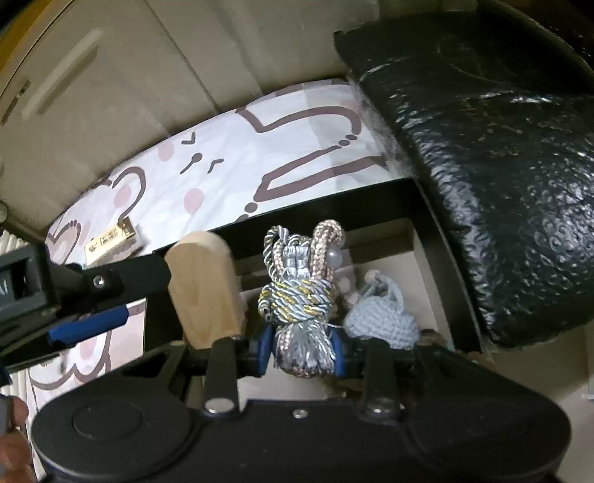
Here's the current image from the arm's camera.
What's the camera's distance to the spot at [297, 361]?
About 11.0 cm

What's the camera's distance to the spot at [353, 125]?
About 27.8 cm

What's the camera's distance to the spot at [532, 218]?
About 11.3 cm

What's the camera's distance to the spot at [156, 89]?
About 29.1 cm

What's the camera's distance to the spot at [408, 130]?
About 16.6 cm

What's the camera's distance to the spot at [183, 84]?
About 29.8 cm

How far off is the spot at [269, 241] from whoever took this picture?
About 14.9 cm

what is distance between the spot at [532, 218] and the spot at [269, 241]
About 15.2 cm

